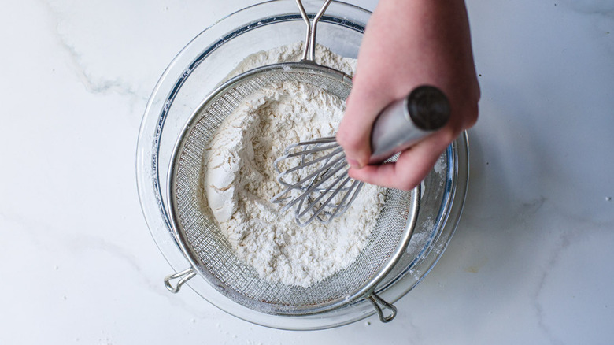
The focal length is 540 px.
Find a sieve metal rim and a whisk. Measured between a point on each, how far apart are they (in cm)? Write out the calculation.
Sieve metal rim: at (214, 279), depth: about 41.0 cm
Whisk: at (331, 164), depth: about 37.6 cm
Gap across the image: about 12.3 cm
Depth gap = 41.0 - 37.6 = 3.4 cm
Total distance = sqrt(gap across the image^2 + depth gap^2) = sqrt(12.3^2 + 3.4^2) = 12.8 cm
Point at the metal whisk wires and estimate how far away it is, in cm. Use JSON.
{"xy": [315, 180], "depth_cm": 43.4}
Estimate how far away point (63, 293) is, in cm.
47.6
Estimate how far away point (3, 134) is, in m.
0.476
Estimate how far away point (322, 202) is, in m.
0.438
